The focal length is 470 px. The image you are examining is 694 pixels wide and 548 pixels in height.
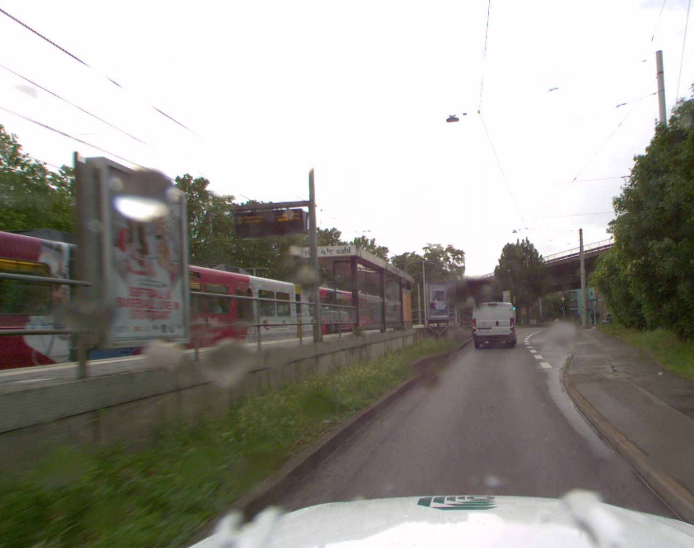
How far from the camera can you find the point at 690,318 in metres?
12.3

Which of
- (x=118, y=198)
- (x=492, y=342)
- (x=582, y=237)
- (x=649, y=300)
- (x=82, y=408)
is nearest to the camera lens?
(x=82, y=408)

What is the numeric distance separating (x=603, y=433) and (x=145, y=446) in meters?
5.24

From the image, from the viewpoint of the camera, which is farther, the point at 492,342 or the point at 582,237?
the point at 582,237

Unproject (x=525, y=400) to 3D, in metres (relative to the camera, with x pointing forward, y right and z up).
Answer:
(7.80, 3.20, -2.22)

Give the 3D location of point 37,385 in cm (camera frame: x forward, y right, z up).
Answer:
(436, -240, -92)

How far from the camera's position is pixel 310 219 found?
11.4 m

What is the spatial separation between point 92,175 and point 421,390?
6.91 m

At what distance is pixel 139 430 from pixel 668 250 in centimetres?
1170

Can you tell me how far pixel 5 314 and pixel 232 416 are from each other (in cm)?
703

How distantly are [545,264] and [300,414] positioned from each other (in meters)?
64.4

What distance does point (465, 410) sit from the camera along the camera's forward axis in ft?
24.1

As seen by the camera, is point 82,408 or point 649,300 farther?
point 649,300

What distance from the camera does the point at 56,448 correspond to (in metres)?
4.20

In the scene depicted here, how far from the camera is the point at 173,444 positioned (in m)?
5.30

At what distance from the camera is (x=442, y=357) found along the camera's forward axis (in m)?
16.1

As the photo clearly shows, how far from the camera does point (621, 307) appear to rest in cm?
2323

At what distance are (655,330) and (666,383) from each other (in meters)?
12.4

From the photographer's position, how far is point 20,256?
37.6 feet

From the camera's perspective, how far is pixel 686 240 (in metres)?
10.6

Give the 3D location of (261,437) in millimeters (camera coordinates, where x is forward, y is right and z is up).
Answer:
(5271, -864, -1751)

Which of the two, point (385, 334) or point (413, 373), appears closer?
point (413, 373)

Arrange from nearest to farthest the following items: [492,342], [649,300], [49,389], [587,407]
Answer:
[49,389], [587,407], [649,300], [492,342]
